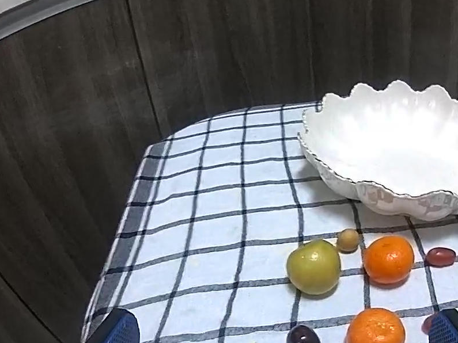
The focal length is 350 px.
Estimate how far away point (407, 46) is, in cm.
65.0
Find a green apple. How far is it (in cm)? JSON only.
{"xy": [313, 267], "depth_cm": 29.0}
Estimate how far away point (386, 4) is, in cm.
62.3
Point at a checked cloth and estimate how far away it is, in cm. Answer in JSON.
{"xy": [231, 210], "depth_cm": 41.3}
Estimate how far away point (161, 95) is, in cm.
59.5
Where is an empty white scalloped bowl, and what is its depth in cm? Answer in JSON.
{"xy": [412, 150], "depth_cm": 47.1}
